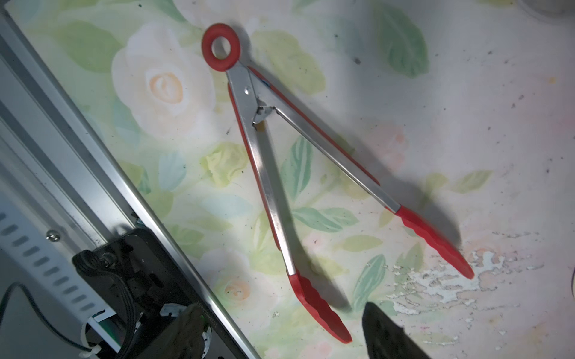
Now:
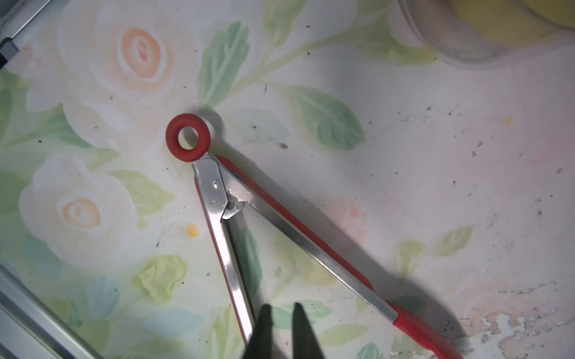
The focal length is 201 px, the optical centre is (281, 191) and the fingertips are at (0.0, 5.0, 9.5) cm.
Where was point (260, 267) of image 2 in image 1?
[309, 171]
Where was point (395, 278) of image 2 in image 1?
[416, 204]
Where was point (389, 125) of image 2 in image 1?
[452, 62]
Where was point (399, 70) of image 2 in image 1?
[478, 8]
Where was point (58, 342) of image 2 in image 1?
[128, 203]
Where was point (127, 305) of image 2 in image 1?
[191, 182]
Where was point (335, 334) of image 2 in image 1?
[355, 242]
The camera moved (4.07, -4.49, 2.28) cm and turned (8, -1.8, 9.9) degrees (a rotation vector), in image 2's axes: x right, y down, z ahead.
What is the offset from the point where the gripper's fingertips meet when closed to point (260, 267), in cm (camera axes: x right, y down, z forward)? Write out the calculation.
In image 1: (309, 171)
Lens distortion: small, but non-square pixels can throw off triangulation
Estimated depth ≈ 13.5 cm
Right of the camera ≈ -1.4 cm
Down from the camera ≈ 4.7 cm
Offset = (right, down, depth) - fingertips = (-1.4, 4.7, 13.5) - (0.0, 5.0, 9.5) = (-1.4, -0.3, 4.0) cm
Between the fingers? no
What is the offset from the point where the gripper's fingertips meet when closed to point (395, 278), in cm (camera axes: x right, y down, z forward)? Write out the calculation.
In image 1: (416, 204)
Lens distortion: small
With the camera's turn undone = (416, 204) rotated by (-8, 1.8, -9.9) degrees = (430, 208)
Parallax in y = 208 - 278 = -70 px
Pixels from centre = 208 - 191 = 17 px
Depth = (focal length × move down - pixels from centre × move ahead) / parallax = (201 × (-4.49) - 17 × 2.28) / (-70) = (-902.49 - 38.76) / (-70) = -941.25 / (-70) = 13.4 cm
Right of the camera ≈ 7.7 cm
Down from the camera ≈ 5.4 cm
Offset = (right, down, depth) - fingertips = (7.7, 5.4, 13.4) - (0.0, 5.0, 9.5) = (7.7, 0.4, 3.9) cm
Between the fingers? no
